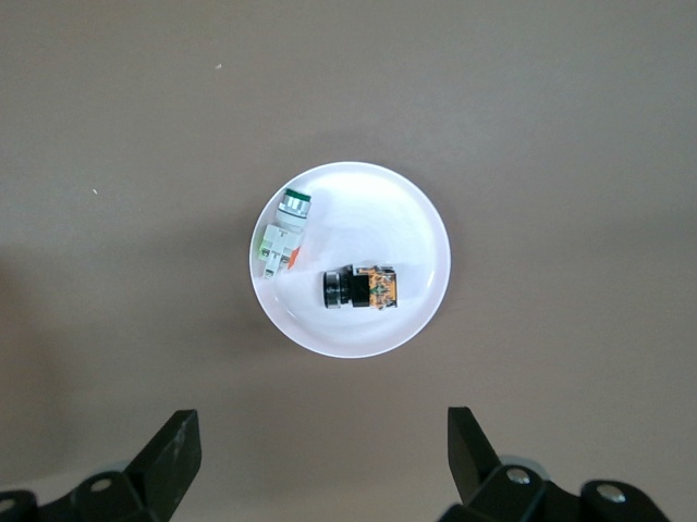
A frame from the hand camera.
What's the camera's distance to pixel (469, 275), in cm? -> About 40.5cm.
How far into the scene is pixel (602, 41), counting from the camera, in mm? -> Somewhere near 360mm.
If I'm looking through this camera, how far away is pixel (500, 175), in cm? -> 38.5cm, roughly.
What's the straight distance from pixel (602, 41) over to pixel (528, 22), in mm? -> Roughly 67mm.
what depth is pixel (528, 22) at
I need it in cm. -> That's 35.9cm.
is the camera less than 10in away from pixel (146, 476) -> yep
